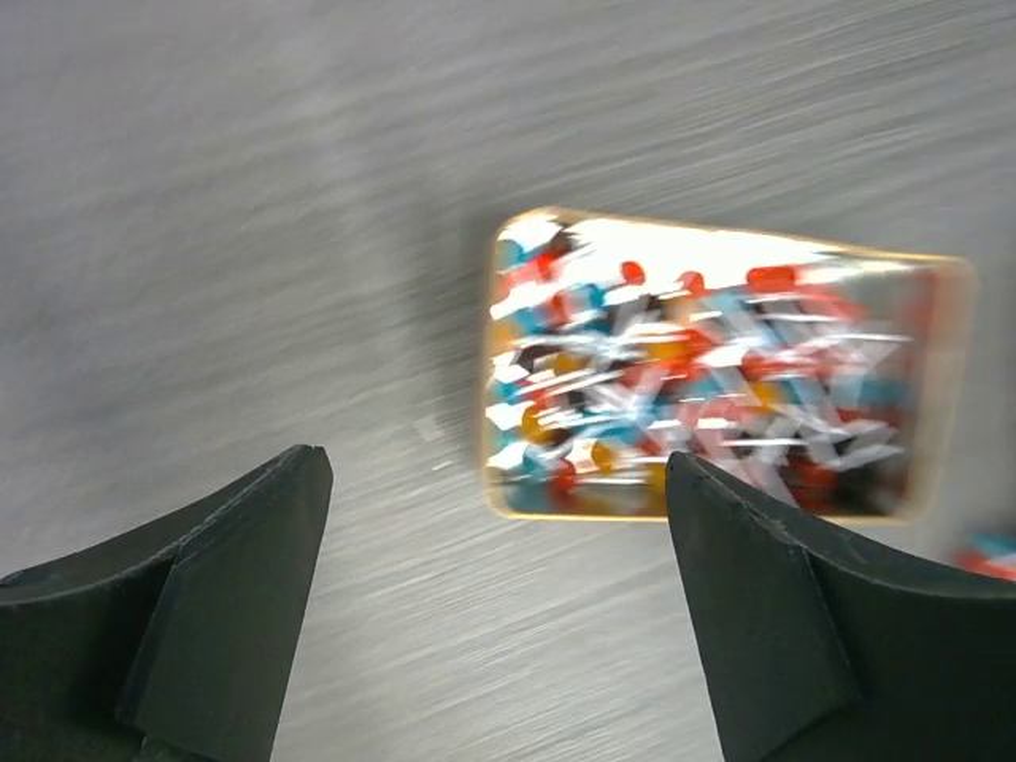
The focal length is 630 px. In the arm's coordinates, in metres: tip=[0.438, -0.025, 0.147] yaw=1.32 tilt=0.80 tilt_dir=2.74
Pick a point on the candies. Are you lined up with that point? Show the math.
Candies: pixel (699, 373)
Going straight down, the gripper lands at: (451, 399)
Error right in the image: about 0.111 m
Error up in the image: about 0.012 m
Image right, in the arm's axes = (cos(yaw), sin(yaw)) = (cos(1.32), sin(1.32)) = (0.248, 0.969)
Image up, in the arm's axes = (-sin(yaw), cos(yaw)) = (-0.969, 0.248)
Move = error right * image right + error up * image up = 0.111 * (0.248, 0.969) + 0.012 * (-0.969, 0.248) = (0.016, 0.111) m
Goal = tip + move = (0.438, -0.025) + (0.016, 0.111) = (0.454, 0.086) m
Length of the move = sqrt(0.016^2 + 0.111^2) = 0.112 m
Lined up (within 0.02 m)? 0.112 >= 0.02, so no
